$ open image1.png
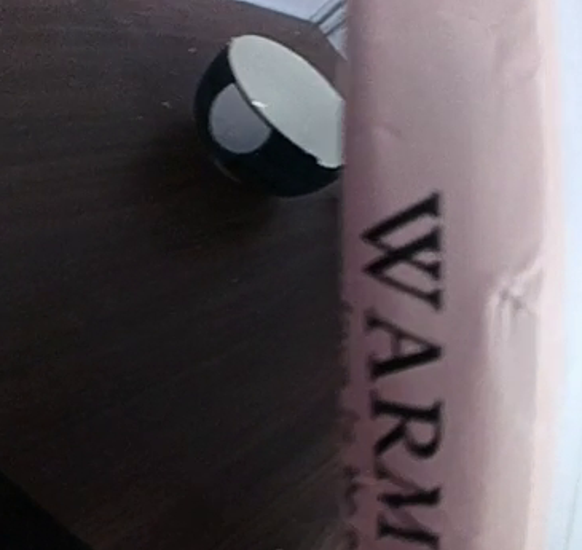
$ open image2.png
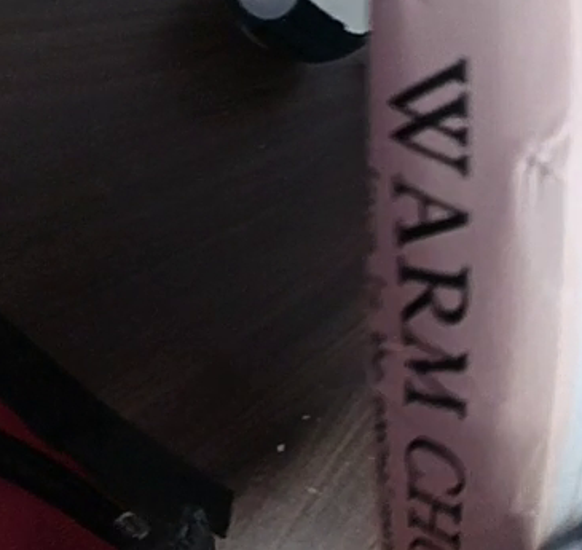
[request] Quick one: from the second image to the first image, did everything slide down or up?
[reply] Down
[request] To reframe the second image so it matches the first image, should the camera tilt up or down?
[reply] Up
